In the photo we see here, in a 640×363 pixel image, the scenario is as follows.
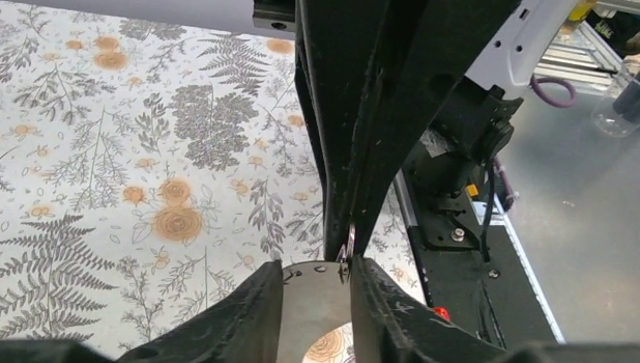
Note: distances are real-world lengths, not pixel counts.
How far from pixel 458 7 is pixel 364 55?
0.024 metres

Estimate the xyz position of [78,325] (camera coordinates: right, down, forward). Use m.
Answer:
(-0.188, 0.111, 0.336)

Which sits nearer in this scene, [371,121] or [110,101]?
[371,121]

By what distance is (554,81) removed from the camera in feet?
2.204

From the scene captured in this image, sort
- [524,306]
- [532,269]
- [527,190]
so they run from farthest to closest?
1. [527,190]
2. [532,269]
3. [524,306]

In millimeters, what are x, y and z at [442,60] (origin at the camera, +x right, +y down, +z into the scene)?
(31, -30, 113)

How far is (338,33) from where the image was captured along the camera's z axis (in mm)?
108

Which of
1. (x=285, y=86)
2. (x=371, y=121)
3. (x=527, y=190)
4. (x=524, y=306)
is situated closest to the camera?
(x=371, y=121)

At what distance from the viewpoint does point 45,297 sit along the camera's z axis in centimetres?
34.6

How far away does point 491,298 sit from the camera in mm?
432

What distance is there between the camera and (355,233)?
0.155 m

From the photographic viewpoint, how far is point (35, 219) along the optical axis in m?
0.394

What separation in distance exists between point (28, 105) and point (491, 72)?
0.481 m

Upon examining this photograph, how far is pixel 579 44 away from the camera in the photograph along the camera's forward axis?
3.079ft

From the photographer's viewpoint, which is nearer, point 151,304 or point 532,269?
point 151,304

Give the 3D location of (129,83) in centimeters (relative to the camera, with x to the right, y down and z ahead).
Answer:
(-23.3, -11.9, 55.2)

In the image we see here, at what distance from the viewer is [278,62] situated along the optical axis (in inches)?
25.62

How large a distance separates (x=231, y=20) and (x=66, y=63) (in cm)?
25.3

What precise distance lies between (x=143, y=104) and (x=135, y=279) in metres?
0.240

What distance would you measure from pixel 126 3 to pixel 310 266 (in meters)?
0.651

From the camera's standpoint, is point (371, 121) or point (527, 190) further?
point (527, 190)

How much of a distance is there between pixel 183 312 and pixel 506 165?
0.448m

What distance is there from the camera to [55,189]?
420 mm
